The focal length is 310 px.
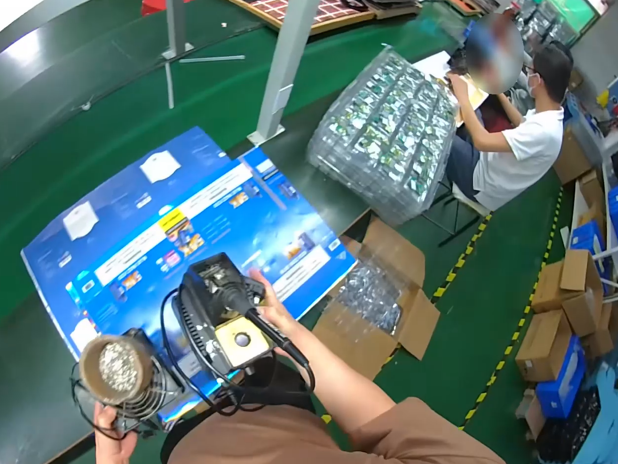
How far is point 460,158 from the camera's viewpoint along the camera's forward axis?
1.23 meters

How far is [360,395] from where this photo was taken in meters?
0.40

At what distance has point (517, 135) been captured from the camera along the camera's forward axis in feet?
2.87

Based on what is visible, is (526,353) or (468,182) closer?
(468,182)

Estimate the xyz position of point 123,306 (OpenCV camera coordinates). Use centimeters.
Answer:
(-37.6, 15.0, 52.7)

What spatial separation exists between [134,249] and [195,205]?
163 mm

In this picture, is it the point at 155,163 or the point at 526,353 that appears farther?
the point at 526,353

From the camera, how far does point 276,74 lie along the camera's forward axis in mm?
550

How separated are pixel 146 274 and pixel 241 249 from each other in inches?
8.32

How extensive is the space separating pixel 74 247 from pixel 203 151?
1.230ft

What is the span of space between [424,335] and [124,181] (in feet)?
4.96

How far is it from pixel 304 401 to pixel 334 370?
98mm

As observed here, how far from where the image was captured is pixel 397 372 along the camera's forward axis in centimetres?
137.2

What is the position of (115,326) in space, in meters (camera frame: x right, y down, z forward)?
(-0.388, 0.191, 0.504)

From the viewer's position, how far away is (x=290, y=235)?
697 millimetres

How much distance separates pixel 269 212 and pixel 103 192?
0.40 m

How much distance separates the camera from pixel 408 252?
1.48m

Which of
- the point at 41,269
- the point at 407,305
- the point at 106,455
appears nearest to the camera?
the point at 106,455

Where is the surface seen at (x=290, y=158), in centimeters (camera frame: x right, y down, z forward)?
(-4.3, -18.8, 76.3)

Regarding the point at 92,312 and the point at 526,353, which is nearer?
the point at 92,312

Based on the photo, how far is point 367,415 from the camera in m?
0.38

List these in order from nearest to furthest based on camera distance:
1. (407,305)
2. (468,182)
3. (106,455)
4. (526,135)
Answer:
(106,455) < (526,135) < (468,182) < (407,305)

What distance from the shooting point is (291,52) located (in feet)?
1.60
